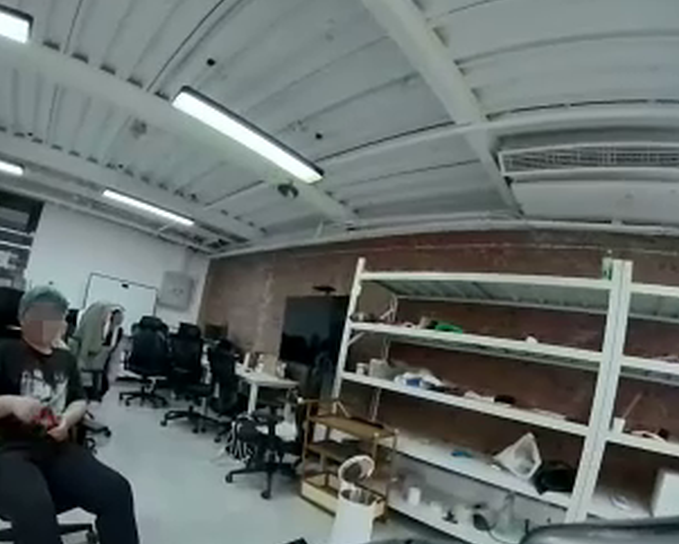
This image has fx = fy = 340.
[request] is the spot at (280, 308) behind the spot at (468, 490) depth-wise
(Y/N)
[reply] Y
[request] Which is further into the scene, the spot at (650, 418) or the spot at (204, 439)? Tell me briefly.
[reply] The spot at (204, 439) is further.
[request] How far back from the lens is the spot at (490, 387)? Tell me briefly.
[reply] Estimated at 2.39m.
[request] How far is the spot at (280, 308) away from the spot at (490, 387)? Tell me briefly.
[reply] Somewhere around 3.02m.
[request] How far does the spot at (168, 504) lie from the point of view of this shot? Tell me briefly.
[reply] Depth: 1.79m.
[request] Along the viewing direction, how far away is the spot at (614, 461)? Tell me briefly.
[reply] The spot at (614, 461) sits about 1.56m away.
